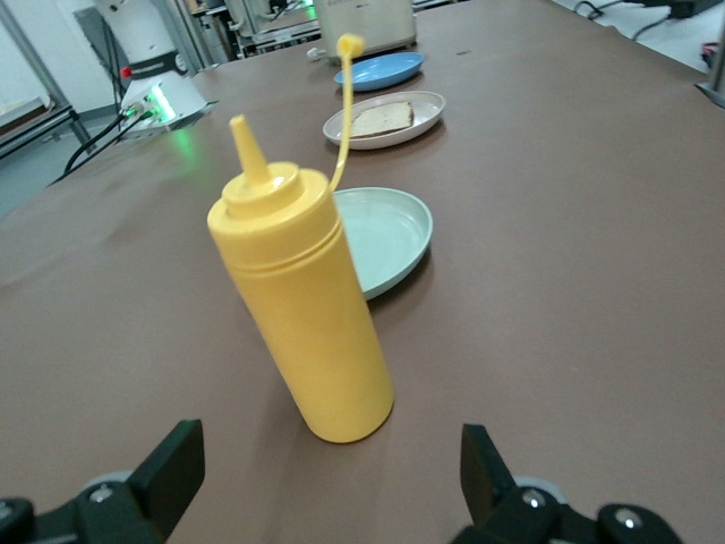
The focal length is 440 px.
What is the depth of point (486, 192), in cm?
49.0
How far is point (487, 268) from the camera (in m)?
0.387
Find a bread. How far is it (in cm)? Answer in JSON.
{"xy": [389, 118], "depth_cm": 70.5}
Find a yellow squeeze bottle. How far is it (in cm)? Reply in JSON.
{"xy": [275, 223], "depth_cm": 19.2}
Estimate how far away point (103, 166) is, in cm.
92.8
